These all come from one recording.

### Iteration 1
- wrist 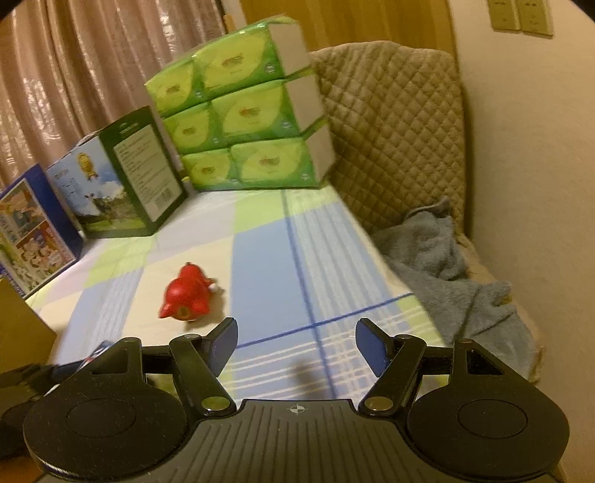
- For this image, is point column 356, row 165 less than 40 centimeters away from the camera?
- no

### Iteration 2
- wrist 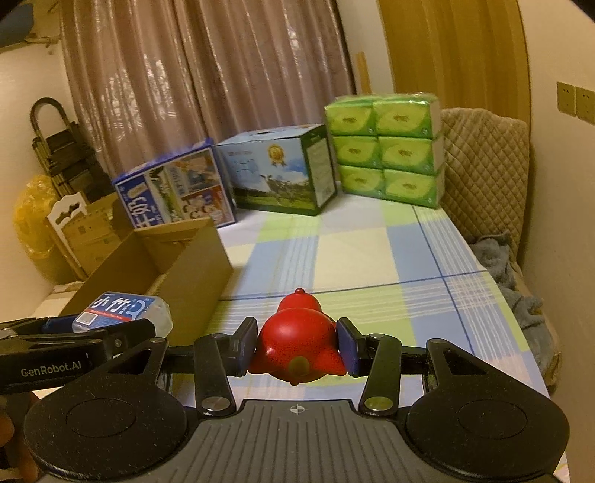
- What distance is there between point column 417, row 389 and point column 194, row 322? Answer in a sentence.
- The distance from point column 417, row 389 to point column 194, row 322 is 33.3 centimeters.
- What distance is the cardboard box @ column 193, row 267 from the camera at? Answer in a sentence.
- The cardboard box @ column 193, row 267 sits 42.0 centimeters from the camera.
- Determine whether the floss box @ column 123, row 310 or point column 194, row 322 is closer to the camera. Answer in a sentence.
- Of the floss box @ column 123, row 310 and point column 194, row 322, the one in front from the camera's view is the floss box @ column 123, row 310.
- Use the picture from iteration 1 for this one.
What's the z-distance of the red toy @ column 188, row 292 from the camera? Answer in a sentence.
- The distance between the lens and the red toy @ column 188, row 292 is 24.4 centimeters.
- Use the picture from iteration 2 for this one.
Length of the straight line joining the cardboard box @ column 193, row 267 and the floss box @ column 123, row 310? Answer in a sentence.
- In the real scene, the cardboard box @ column 193, row 267 and the floss box @ column 123, row 310 are separated by 24.2 centimeters, point to point.
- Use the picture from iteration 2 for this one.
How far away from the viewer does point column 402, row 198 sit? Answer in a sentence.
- The depth of point column 402, row 198 is 61.9 centimeters.
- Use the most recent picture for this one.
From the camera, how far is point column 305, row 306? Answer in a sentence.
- The range from the camera to point column 305, row 306 is 14.1 centimeters.
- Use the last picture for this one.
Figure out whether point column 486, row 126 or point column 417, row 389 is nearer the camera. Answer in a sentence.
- Of point column 417, row 389 and point column 486, row 126, nearest the camera position is point column 417, row 389.
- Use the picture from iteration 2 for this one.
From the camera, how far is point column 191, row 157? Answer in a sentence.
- From the lens, point column 191, row 157 is about 60.0 centimeters away.
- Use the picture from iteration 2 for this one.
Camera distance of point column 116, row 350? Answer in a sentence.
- Relative to the camera, point column 116, row 350 sits at a depth of 13.4 centimeters.
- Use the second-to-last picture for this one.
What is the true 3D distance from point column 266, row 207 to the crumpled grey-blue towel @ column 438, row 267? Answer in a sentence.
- As the crow flies, point column 266, row 207 to the crumpled grey-blue towel @ column 438, row 267 is 39.5 centimeters.
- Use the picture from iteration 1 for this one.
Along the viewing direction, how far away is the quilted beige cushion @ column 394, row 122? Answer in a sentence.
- Seen from the camera, the quilted beige cushion @ column 394, row 122 lies at a depth of 51.4 centimeters.
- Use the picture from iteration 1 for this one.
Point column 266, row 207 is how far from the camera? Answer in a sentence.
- The distance from the camera to point column 266, row 207 is 39.4 centimeters.
